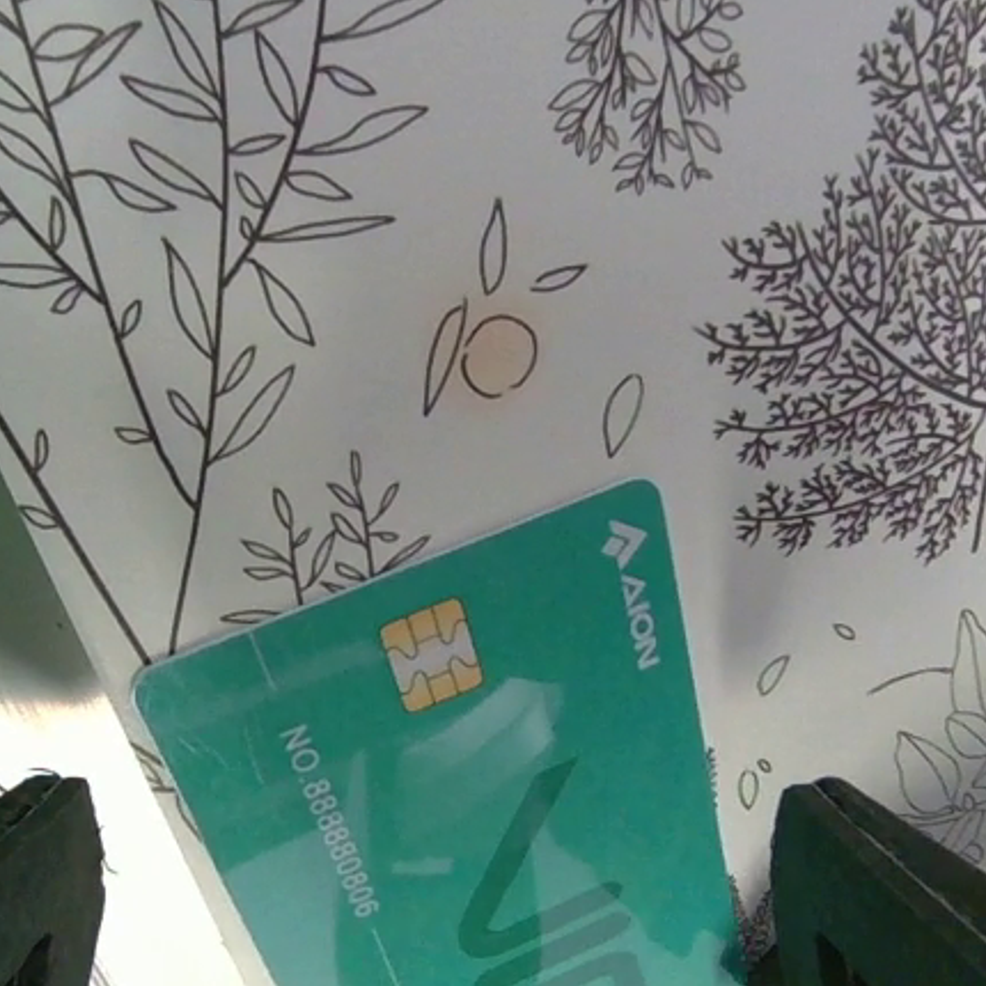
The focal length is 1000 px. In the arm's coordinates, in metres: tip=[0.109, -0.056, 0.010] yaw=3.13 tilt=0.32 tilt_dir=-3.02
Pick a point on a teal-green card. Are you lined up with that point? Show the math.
Teal-green card: pixel (434, 746)
Going straight down, the gripper lands at: (414, 775)
Error right in the image ≈ 0.002 m
Error up in the image ≈ 0.003 m
Image right, in the arm's axes = (cos(yaw), sin(yaw)) = (cos(3.13), sin(3.13)) = (-1.000, 0.012)
Image up, in the arm's axes = (-sin(yaw), cos(yaw)) = (-0.012, -1.000)
Move = error right × image right + error up × image up = 0.002 × (-1.000, 0.012) + 0.003 × (-0.012, -1.000) = (-0.002, -0.003) m
Target = tip + move = (0.109, -0.056) + (-0.002, -0.003) = (0.107, -0.059) m
Length of the move = √((-0.002)² + (-0.003)²) = 0.004 m
Lined up (within 0.02 m)? 0.004 < 0.02, so yes
